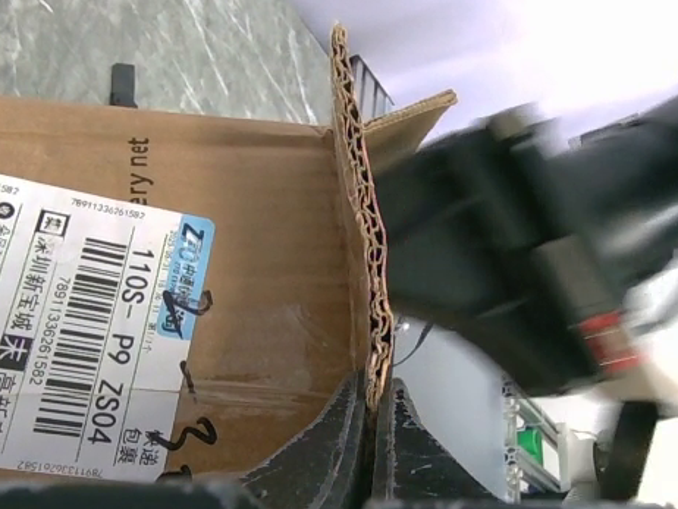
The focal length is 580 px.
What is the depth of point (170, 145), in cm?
17.5
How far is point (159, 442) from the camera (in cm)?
15.3
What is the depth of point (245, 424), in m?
0.157
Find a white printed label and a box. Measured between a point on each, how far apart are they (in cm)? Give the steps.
White printed label: at (62, 345), depth ≈ 15.5 cm
Box: at (297, 317), depth ≈ 16.7 cm
Difference across the image ≈ 6.3 cm
Depth difference = 16.7 - 15.5 = 1.2 cm
Total distance = sqrt(difference across the image^2 + depth difference^2) = sqrt(6.3^2 + 1.2^2) = 6.4 cm
